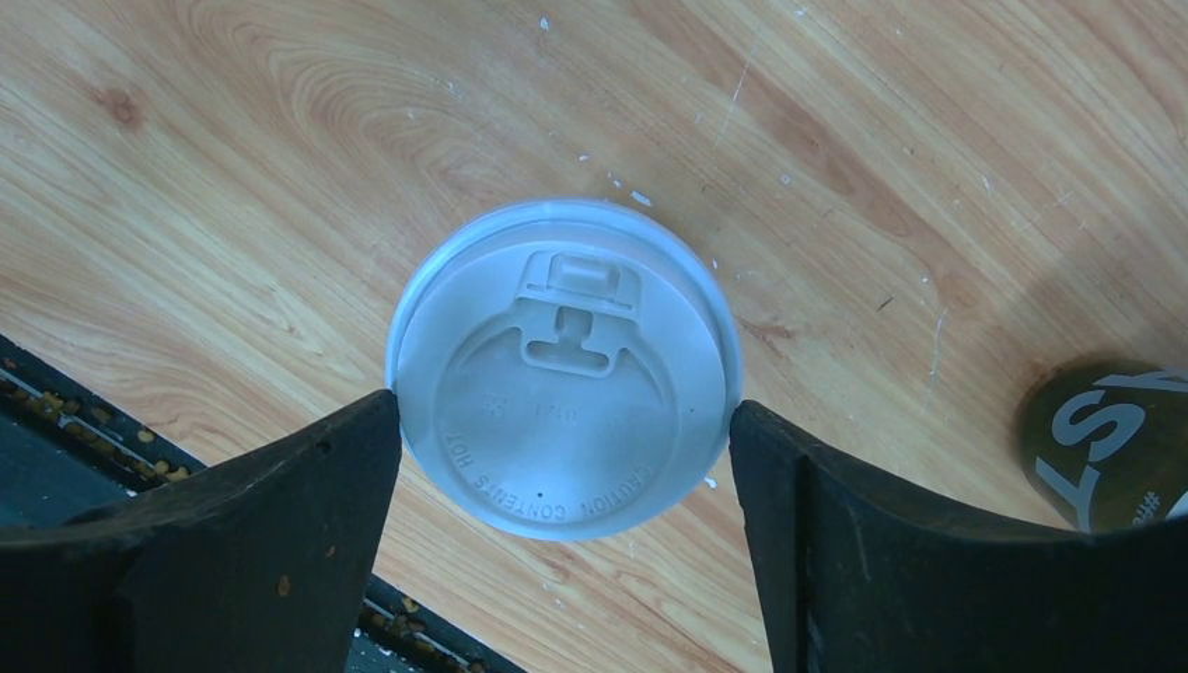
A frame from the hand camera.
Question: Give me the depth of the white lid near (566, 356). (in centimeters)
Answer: It's 13.7 cm away.

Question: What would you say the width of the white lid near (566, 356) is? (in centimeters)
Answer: 8.1 cm or so.

